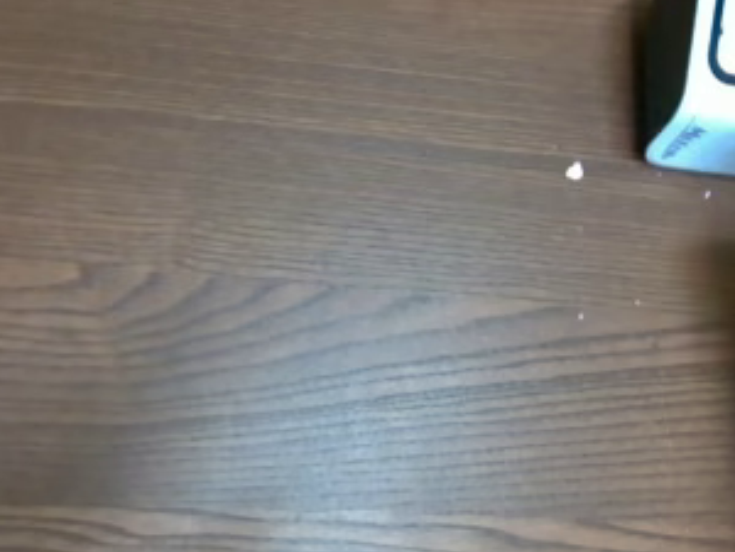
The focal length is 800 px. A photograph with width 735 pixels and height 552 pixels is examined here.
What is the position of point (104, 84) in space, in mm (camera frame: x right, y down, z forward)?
(-143, -103, 439)

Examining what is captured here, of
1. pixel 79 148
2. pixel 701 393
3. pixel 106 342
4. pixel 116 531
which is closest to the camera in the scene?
pixel 116 531

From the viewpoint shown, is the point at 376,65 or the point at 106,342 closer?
the point at 106,342

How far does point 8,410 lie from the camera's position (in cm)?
38.0

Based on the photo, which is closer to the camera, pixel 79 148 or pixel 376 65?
pixel 79 148

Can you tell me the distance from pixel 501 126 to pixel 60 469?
1.023 feet

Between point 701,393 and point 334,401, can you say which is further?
point 701,393

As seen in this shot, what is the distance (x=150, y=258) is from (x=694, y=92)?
30.7 cm

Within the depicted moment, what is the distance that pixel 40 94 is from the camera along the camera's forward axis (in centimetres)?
43.0

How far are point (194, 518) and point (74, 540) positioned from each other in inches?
2.25

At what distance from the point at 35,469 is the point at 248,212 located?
171mm

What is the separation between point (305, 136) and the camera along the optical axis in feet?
1.496

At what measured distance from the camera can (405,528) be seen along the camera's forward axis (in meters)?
0.404

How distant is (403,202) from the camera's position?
457mm

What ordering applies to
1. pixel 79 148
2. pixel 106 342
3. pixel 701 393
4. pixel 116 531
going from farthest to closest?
pixel 701 393
pixel 79 148
pixel 106 342
pixel 116 531

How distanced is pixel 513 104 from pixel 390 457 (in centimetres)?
22.6

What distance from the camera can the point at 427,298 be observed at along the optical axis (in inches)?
17.46

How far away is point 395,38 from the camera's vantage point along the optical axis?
48.7 centimetres

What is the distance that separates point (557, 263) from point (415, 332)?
9.7 centimetres

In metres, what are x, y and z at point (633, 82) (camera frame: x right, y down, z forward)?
(0.167, -0.121, 0.514)

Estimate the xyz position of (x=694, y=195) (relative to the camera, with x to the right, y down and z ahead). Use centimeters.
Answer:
(20.2, -4.9, 50.1)

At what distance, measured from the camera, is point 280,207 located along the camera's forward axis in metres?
0.440

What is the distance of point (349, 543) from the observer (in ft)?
1.298
